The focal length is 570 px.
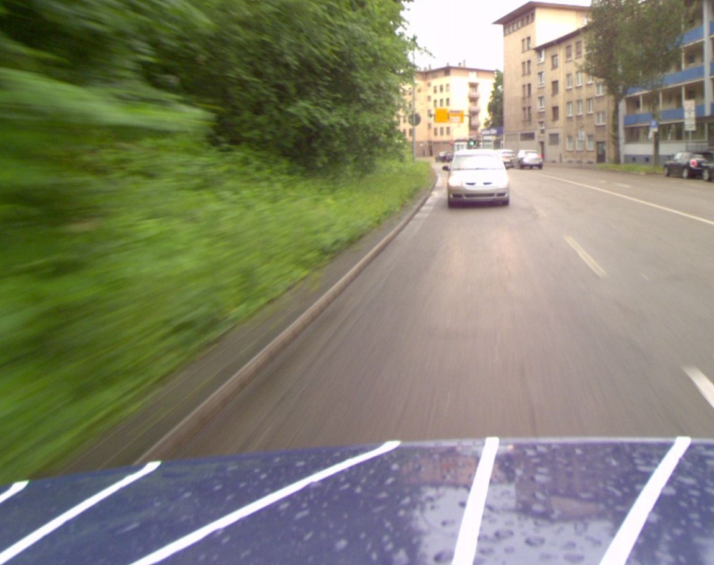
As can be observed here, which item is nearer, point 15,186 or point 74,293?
point 15,186

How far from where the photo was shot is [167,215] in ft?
25.4

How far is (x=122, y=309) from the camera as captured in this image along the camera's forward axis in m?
3.20

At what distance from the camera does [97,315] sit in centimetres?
334

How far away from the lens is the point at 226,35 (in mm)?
11239

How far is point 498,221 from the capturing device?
40.5ft

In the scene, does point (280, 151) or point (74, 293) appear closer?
point (74, 293)

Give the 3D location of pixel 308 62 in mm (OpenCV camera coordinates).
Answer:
(-1070, -4935, 12751)

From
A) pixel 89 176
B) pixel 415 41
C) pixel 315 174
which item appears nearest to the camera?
pixel 89 176

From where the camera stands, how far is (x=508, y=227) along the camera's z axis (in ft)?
37.2

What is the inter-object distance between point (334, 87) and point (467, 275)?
8.80 m

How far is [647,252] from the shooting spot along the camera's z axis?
8.12 m

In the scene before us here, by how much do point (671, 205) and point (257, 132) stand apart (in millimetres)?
10861

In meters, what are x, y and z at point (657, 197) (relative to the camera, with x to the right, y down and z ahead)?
(9.34, -2.39, 15.94)

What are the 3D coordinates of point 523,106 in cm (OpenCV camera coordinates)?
(2001, -2075, 6382)

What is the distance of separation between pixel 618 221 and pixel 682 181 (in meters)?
15.7

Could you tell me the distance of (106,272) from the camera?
12.0 ft

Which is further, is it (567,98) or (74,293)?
(567,98)

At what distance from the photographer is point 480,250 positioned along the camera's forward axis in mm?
9269

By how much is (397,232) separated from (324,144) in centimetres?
677

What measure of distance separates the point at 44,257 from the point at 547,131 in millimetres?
60943

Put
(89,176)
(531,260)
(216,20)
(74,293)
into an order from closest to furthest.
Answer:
(89,176) < (74,293) < (531,260) < (216,20)

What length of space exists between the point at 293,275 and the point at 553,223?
6.82 meters
